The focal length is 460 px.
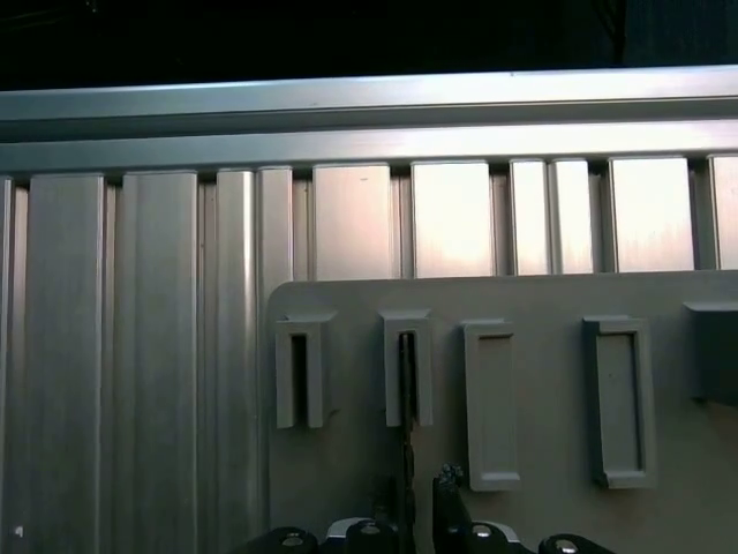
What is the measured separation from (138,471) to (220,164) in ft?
0.413

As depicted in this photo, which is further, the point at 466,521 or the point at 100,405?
the point at 100,405

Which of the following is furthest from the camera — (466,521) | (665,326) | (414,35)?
(414,35)

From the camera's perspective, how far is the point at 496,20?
1005 mm

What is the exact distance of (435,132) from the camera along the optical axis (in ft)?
0.599

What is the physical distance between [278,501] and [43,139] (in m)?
0.174

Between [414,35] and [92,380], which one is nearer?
[92,380]

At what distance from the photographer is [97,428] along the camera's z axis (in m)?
0.179

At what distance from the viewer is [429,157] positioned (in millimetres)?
182

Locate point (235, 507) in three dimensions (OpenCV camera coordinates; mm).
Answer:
(-51, 88, 177)

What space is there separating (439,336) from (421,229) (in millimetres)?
43

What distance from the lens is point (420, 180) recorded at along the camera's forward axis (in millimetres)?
182

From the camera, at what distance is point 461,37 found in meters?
1.003

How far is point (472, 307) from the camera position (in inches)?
6.82

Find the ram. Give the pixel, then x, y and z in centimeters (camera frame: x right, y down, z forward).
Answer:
[405,382], at (1.3, 3.3, 15.3)

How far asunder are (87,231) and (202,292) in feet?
0.176

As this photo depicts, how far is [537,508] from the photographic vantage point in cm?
17.0

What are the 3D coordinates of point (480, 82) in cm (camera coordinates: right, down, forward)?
(4.5, -8.0, 18.2)
